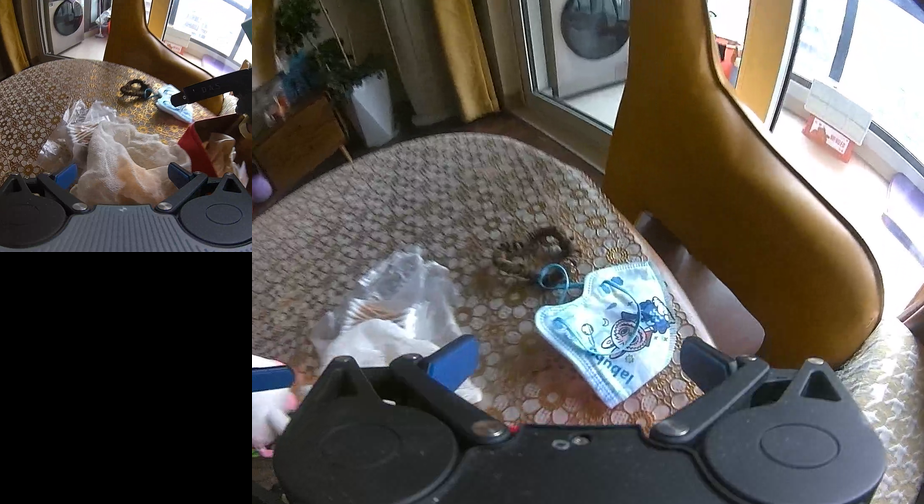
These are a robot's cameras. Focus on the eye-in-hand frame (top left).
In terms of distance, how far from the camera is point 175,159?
197 millimetres

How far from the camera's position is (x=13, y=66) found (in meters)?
0.963

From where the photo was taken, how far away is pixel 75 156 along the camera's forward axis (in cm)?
18.9

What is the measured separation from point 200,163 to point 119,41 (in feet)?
1.959

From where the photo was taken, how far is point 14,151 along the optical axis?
198 millimetres

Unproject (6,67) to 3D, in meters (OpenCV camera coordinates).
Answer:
(-1.175, -0.592, 0.974)

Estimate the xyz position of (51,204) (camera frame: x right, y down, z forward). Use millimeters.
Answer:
(-32, 34, 50)

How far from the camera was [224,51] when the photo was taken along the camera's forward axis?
1.638m

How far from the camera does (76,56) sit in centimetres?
143.1

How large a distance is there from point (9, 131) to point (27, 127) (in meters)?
0.045

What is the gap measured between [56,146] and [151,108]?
0.196m

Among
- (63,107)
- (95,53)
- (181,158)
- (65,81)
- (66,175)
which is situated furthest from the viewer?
(95,53)

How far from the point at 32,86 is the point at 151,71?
1.532ft

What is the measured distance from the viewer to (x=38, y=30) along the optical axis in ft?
2.972

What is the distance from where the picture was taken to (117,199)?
14.4 centimetres

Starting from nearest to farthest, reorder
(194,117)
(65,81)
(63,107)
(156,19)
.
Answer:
1. (63,107)
2. (194,117)
3. (65,81)
4. (156,19)

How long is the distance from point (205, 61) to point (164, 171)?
2122 millimetres

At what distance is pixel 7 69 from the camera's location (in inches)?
39.07

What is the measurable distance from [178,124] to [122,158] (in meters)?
0.163

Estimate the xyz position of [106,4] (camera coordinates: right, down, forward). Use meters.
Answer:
(-0.292, -1.987, 1.737)

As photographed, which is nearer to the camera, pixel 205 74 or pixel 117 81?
pixel 117 81

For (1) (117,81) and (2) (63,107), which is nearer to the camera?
(2) (63,107)

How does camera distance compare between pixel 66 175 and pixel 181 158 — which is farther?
pixel 181 158
